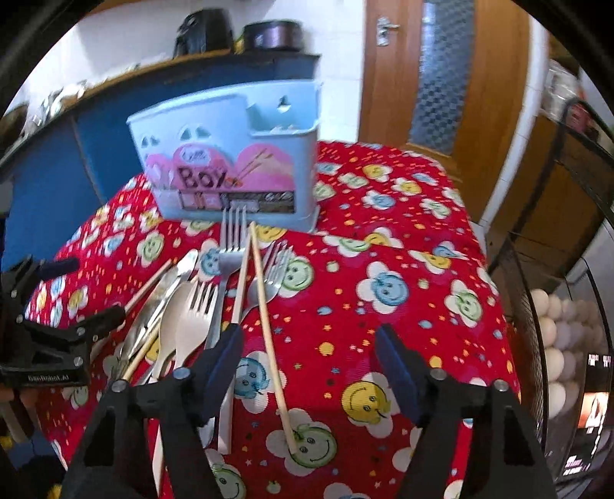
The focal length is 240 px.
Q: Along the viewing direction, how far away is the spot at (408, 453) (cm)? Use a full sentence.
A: The image puts the spot at (408, 453) at a depth of 9.4 centimetres.
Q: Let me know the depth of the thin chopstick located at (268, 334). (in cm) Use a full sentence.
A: The thin chopstick located at (268, 334) appears at a camera distance of 14.5 centimetres.
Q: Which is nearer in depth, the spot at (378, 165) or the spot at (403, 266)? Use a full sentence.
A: Depth-wise, of the spot at (378, 165) and the spot at (403, 266), the nearer is the spot at (403, 266).
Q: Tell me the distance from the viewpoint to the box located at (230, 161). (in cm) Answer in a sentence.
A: The distance from the camera to the box located at (230, 161) comes out to 17.2 centimetres.
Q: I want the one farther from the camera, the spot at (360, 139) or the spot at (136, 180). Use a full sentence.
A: Of the spot at (360, 139) and the spot at (136, 180), the one sitting further away is the spot at (360, 139).
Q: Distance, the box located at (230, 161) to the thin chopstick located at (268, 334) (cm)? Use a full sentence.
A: A straight line from the box located at (230, 161) to the thin chopstick located at (268, 334) would be 13.7 centimetres long.
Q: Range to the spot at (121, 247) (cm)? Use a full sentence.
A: From where the picture was taken, the spot at (121, 247) is about 20.4 centimetres away.
